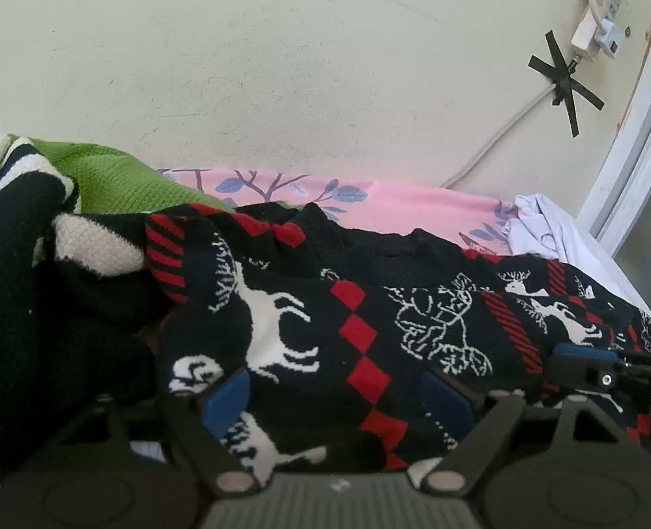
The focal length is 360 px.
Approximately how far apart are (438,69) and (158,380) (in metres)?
0.404

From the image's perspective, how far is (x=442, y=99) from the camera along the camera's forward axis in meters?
0.376

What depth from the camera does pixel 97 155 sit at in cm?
19.9

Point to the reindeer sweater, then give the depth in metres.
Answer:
(370, 345), 0.188 metres

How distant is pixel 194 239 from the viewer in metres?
0.168

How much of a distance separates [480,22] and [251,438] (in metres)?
0.459

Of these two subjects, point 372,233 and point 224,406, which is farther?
point 372,233

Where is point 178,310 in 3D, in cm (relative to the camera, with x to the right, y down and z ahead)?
(-6.6, 2.0, 14.7)

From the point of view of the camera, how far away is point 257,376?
15.4 centimetres

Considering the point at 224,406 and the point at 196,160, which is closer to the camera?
the point at 224,406

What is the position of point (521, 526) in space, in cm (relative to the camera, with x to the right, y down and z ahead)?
(3.0, 4.1, 3.7)

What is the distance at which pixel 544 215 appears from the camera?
39.7 centimetres

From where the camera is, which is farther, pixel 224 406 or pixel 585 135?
pixel 585 135

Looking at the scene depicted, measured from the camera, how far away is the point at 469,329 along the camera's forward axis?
8.71 inches

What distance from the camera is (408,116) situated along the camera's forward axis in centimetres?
38.0

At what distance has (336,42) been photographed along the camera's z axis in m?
0.305

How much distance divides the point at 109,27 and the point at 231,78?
137 mm

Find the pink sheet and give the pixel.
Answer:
(403, 201)

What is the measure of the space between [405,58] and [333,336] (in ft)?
1.030
